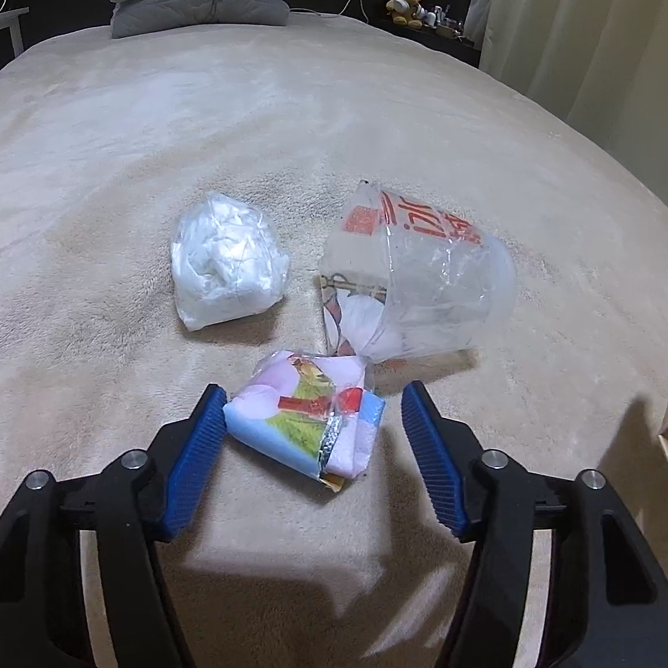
width of the crumpled white plastic bag in scene:
47mm
farther one between the teddy bear and the beige bed cover:
The teddy bear
deeper object, the crumpled white plastic bag vs the colourful folded wrapper:
The crumpled white plastic bag
